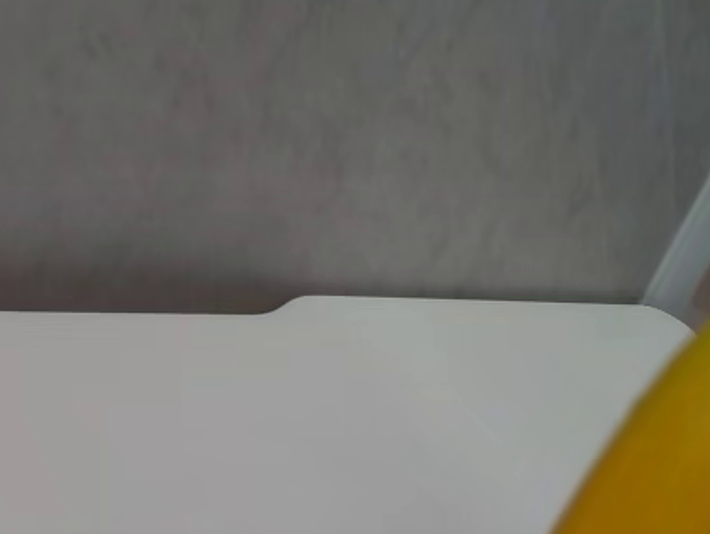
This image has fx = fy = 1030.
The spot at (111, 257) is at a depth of 56.7 centimetres.
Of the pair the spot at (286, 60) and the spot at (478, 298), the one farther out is the spot at (478, 298).
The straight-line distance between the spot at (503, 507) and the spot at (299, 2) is 27.1 centimetres.
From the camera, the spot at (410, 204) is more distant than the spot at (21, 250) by 9.6 centimetres.
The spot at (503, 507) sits 49.8 centimetres from the camera.
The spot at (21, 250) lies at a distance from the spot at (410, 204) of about 22.8 centimetres.
